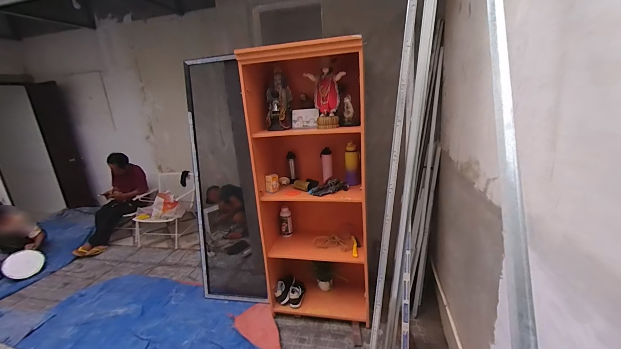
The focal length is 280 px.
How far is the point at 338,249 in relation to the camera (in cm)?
196.3

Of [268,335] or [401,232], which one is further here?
[268,335]

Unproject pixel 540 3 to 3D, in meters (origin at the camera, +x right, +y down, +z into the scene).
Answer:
(0.595, -0.442, 0.722)

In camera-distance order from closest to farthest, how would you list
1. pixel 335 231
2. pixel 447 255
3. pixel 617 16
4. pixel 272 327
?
pixel 617 16 < pixel 447 255 < pixel 272 327 < pixel 335 231

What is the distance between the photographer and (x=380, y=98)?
2.040 m

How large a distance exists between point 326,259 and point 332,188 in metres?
0.490

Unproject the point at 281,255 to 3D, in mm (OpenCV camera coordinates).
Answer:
(-205, 581, 2002)

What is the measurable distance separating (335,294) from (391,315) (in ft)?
2.326

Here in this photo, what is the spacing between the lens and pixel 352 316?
1902mm

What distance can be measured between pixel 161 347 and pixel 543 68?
254.1cm

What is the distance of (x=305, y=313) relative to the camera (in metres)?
1.982

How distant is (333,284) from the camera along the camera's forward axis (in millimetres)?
2098

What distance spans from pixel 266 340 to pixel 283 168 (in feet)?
3.866

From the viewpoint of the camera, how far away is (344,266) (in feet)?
6.581

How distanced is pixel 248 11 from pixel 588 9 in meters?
1.779

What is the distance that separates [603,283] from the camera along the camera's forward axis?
21.23 inches

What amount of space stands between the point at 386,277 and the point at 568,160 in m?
0.966

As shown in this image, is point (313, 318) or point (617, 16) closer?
point (617, 16)

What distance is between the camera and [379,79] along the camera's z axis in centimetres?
199.5

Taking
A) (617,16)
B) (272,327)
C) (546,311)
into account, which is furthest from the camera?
(272,327)

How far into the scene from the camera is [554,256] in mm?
671

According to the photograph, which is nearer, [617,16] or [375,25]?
[617,16]

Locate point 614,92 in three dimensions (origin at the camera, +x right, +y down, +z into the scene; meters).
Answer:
(0.557, -0.151, 0.511)
